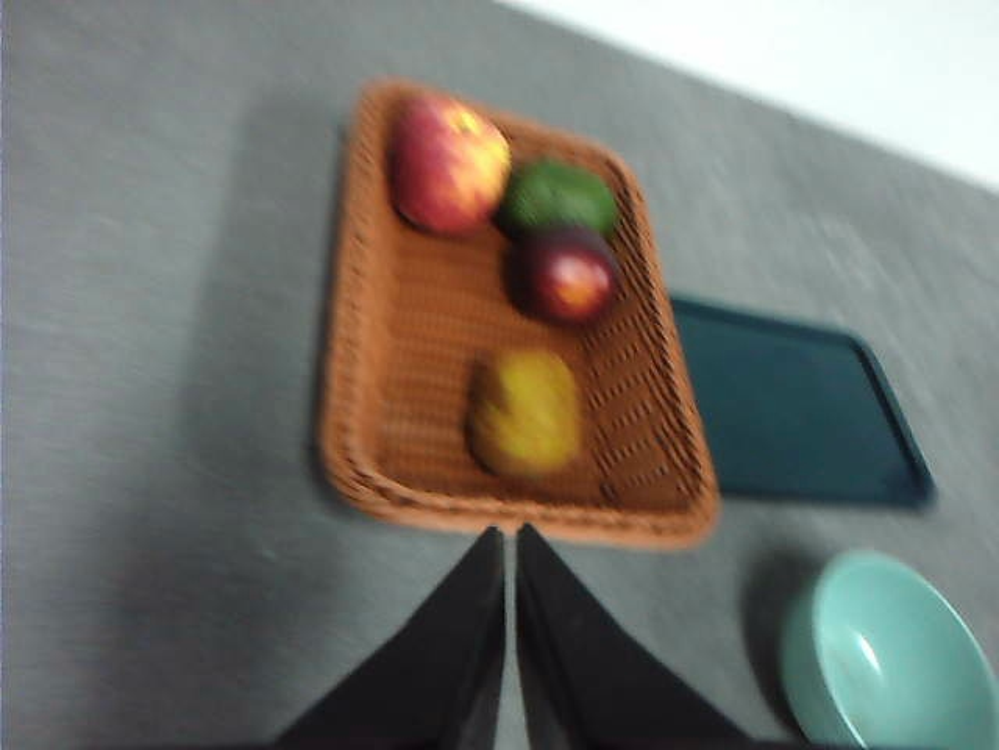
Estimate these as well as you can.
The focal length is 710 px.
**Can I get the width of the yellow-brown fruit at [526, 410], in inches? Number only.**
2.2

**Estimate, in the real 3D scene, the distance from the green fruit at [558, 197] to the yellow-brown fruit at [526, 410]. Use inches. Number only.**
6.5

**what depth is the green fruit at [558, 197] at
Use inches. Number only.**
17.5

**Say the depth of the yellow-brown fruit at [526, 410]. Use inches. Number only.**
13.5

